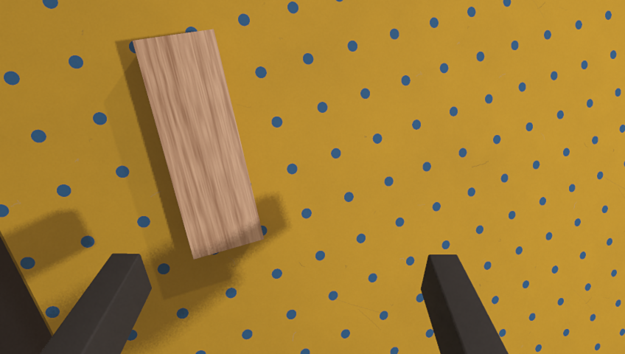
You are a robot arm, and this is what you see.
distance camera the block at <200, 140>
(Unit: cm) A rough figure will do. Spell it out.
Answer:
sixteen centimetres
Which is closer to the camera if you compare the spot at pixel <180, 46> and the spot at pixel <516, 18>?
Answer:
the spot at pixel <180, 46>
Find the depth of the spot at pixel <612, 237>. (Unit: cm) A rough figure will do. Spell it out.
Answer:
twenty-six centimetres
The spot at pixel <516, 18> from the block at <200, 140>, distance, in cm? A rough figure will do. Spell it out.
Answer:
nineteen centimetres
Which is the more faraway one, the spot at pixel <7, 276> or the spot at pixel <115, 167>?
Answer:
the spot at pixel <7, 276>
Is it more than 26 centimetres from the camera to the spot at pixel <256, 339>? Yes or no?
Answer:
no
